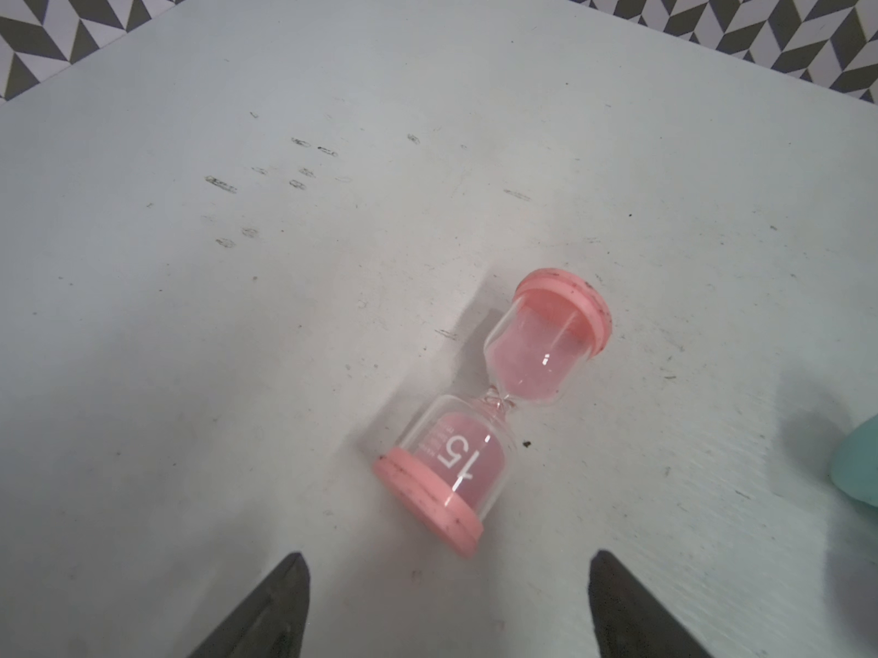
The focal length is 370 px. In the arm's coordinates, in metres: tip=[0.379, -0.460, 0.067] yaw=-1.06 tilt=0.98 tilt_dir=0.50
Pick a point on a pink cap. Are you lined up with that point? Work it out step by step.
Pink cap: at (425, 494)
Spot straight below the gripper: (423, 557)
Gap right in the picture ≈ 0.000 m
Gap up in the picture ≈ 0.016 m
Picture right, in the arm's axes = (cos(yaw), sin(yaw)) = (cos(-1.06), sin(-1.06)) = (0.489, -0.872)
Picture up, in the arm's axes = (-sin(yaw), cos(yaw)) = (0.872, 0.489)
Move = gap right × picture right + gap up × picture up = 0.000 × (0.489, -0.872) + 0.016 × (0.872, 0.489) = (0.014, 0.008) m
New position = tip + move = (0.379, -0.460) + (0.014, 0.008) = (0.393, -0.452) m
Length of the move = √(0.014² + 0.008²) = 0.016 m
Lined up (within 0.02 m)? 0.016 < 0.02, so yes
